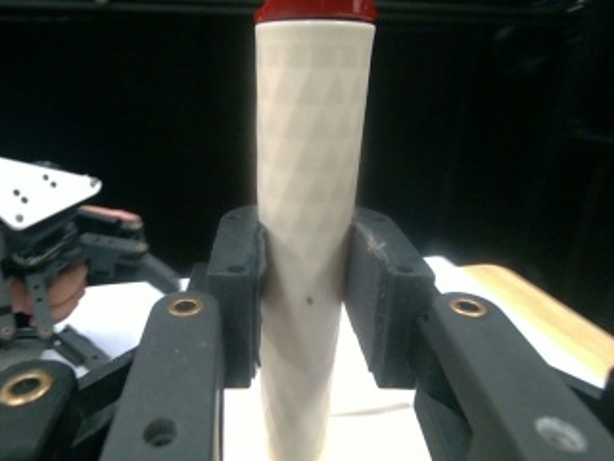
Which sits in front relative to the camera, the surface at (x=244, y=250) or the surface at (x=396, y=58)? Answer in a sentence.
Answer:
It looks like the surface at (x=244, y=250) is nearer.
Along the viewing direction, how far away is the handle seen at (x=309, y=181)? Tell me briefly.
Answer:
88 millimeters or so.
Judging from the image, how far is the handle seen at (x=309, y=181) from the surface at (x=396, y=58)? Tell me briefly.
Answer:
Looks like 1212 millimeters.
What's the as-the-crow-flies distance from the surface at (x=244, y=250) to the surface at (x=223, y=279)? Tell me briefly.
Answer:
Just about 11 millimeters.
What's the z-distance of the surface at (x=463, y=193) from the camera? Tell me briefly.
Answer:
Maybe 1436 millimeters.
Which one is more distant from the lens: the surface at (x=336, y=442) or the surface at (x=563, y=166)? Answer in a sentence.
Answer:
The farther one is the surface at (x=563, y=166).
